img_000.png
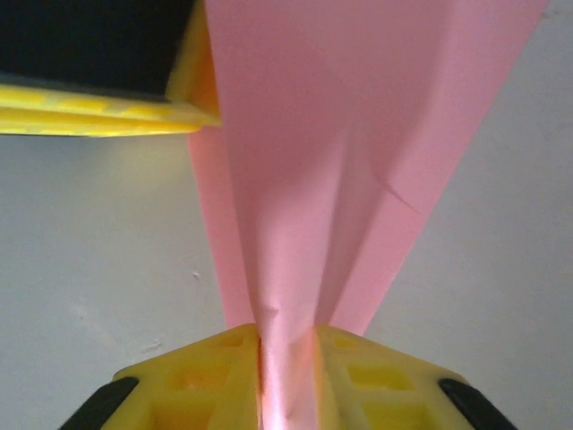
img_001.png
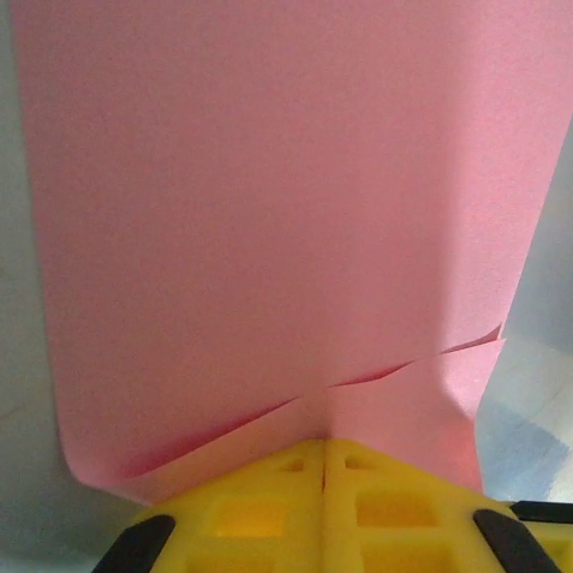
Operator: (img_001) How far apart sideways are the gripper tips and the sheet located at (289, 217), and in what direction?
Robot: Left 0.5 centimetres.
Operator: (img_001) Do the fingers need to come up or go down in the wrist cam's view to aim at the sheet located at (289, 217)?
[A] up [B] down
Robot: A
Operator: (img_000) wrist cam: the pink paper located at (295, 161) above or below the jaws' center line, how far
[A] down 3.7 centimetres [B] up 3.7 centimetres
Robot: B
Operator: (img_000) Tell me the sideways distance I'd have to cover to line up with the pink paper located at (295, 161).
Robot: Right 0.2 centimetres.
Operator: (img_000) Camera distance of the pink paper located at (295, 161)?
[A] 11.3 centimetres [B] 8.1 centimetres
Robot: A
